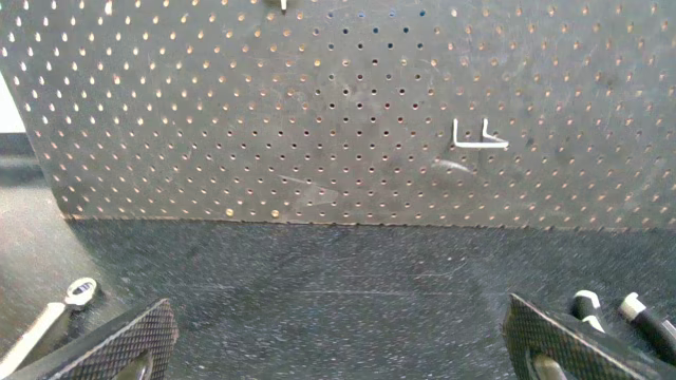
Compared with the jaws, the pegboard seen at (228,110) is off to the left.
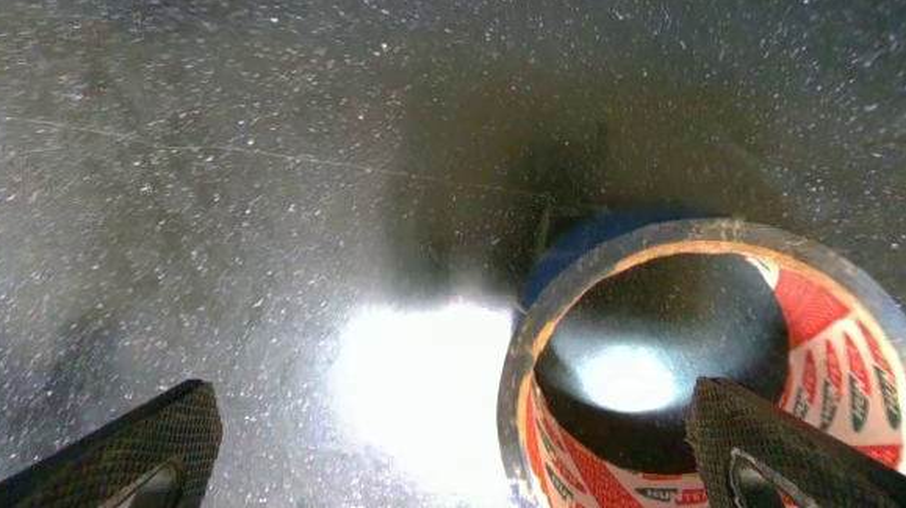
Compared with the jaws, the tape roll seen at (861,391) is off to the right.
